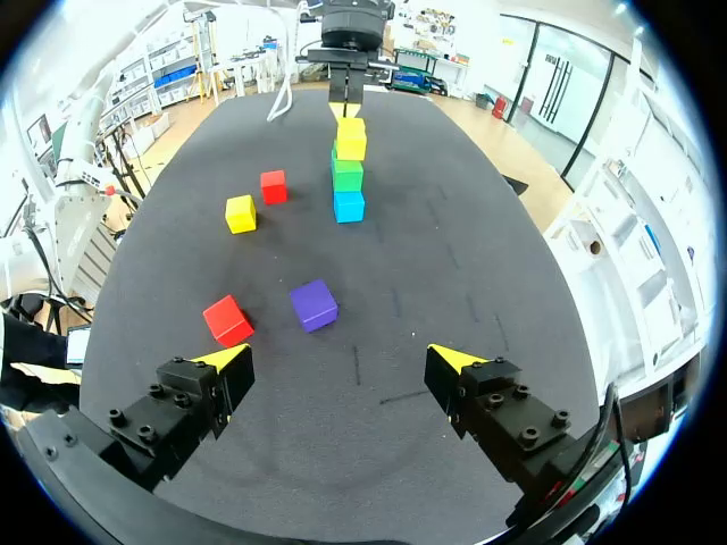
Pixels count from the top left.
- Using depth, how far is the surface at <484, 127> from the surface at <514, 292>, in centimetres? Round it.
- approx. 355 centimeters
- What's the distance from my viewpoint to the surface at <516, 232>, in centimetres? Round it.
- approx. 30 centimeters
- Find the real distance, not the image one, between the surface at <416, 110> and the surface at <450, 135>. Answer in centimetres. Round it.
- approx. 15 centimeters
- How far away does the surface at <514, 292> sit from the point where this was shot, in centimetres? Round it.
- approx. 24 centimeters
